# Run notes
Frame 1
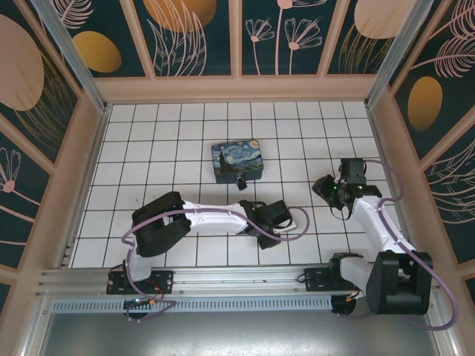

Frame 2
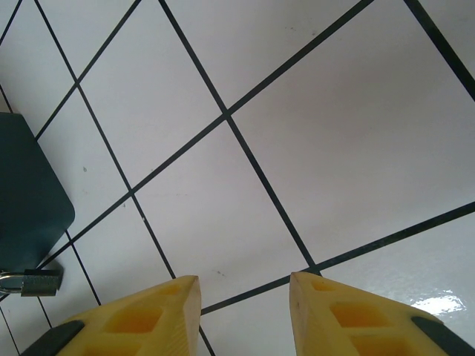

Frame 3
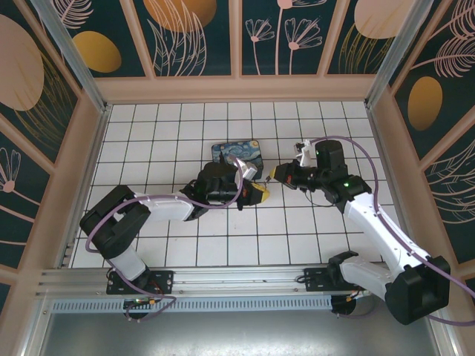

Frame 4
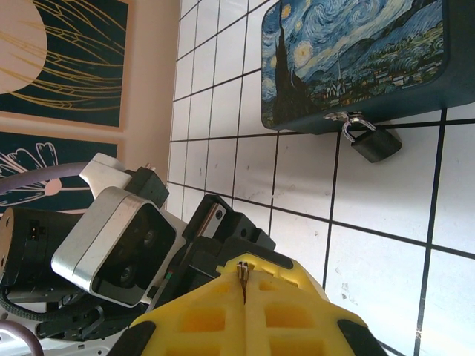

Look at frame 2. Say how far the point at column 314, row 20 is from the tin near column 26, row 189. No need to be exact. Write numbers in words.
Twenty-four centimetres
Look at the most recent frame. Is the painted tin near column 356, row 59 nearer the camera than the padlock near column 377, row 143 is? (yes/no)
Yes
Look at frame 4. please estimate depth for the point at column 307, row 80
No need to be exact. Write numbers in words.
Twenty-six centimetres
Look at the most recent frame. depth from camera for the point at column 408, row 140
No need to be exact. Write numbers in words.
Twenty-six centimetres
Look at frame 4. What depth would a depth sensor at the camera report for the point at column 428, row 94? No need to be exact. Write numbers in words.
Nineteen centimetres
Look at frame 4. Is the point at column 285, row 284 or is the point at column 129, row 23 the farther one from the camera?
The point at column 129, row 23
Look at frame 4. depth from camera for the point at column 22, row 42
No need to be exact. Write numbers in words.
Sixty-two centimetres
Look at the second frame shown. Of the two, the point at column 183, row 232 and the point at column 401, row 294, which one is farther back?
The point at column 183, row 232
